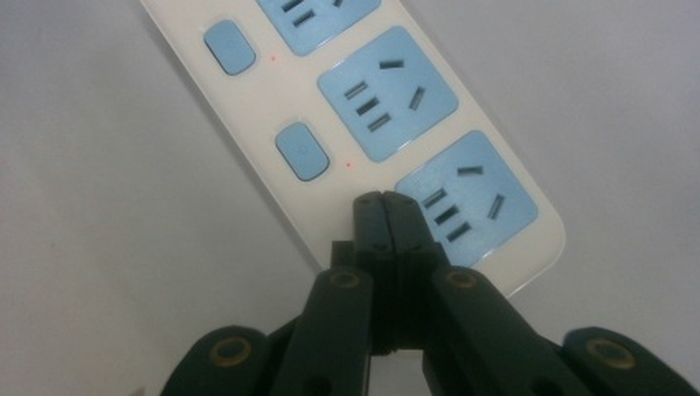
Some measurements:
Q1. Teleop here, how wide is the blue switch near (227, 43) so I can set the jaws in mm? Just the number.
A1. 11

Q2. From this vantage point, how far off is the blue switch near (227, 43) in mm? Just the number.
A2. 117

